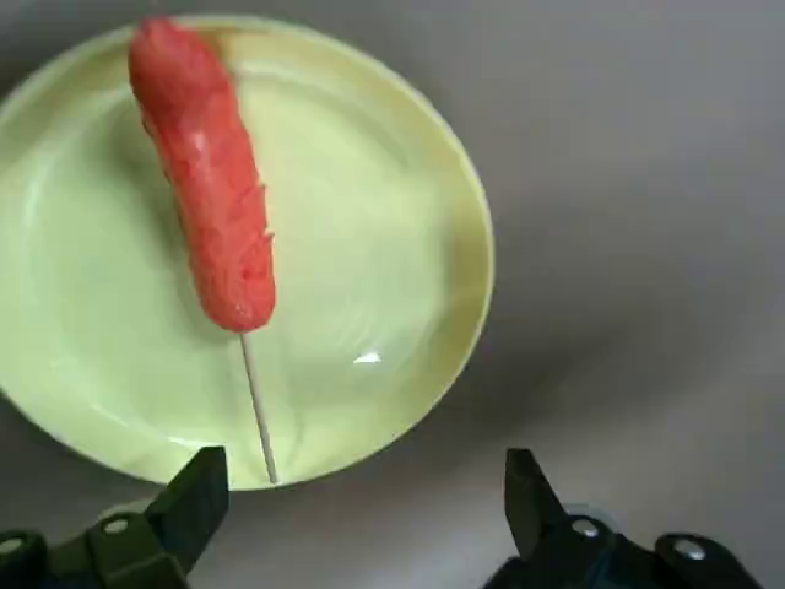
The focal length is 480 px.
[INFO] fingertips to the yellow plate located at 368,246: 0.2 cm to the left / 6.8 cm up / 3.7 cm forward
[INFO] L/R of the sausages located at 210,185 w.r.t. gripper: left
[INFO] distance from camera to the sausages located at 210,185: 14.0 cm
[INFO] the sausages located at 210,185 vert. offset from the tool axis, wrist cam: 8.6 cm up
